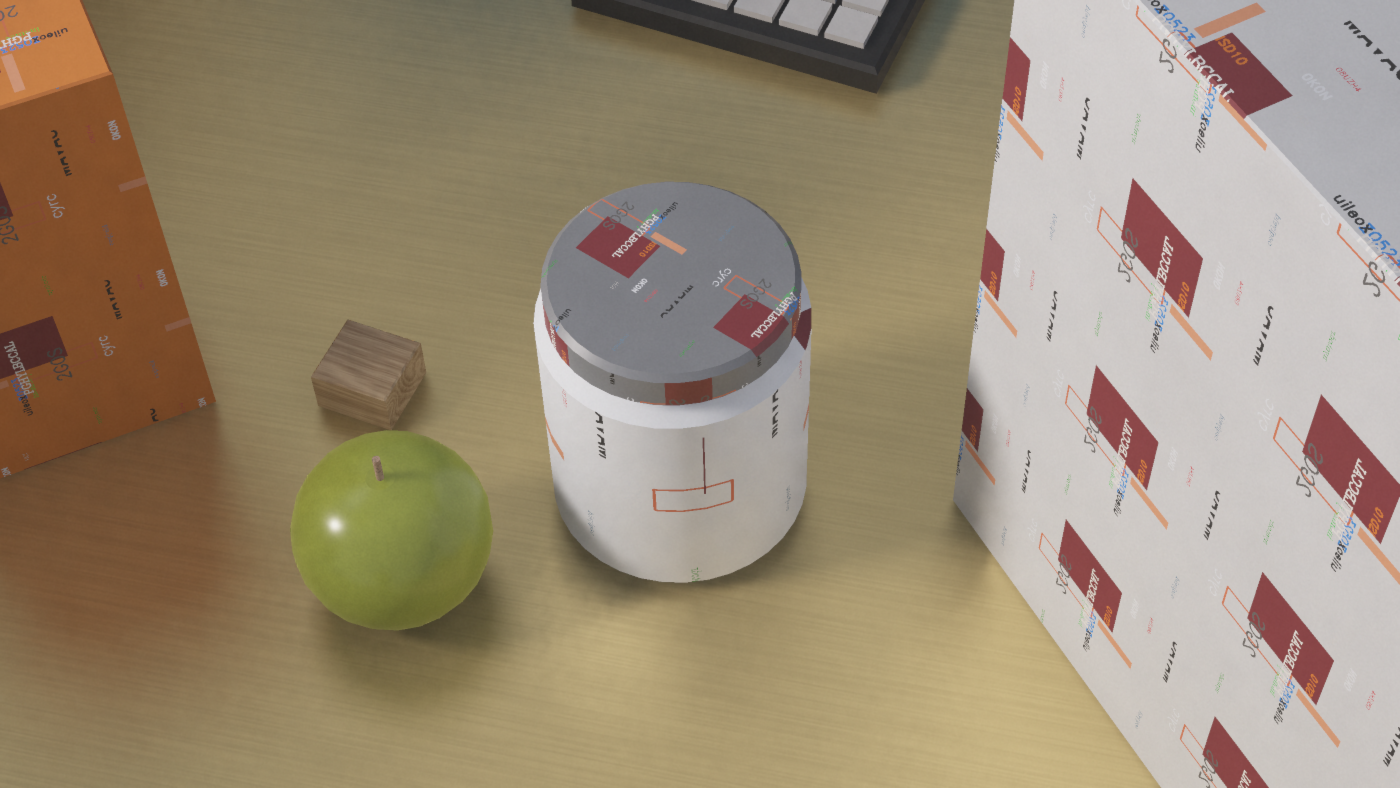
1. what is distance of the jar located at (675, 380) to the camera
(Unit: m) Return JSON.
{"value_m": 0.674}
2. depth of the surface at (564, 413)
(Unit: m) Return JSON.
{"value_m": 0.708}
3. What's the as-the-crow-flies distance from the jar located at (675, 380) to the block located at (369, 374) (m)? Return JSON.
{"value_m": 0.161}
4. Quick one: depth of the surface at (1233, 587) (m)? Return JSON.
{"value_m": 0.614}
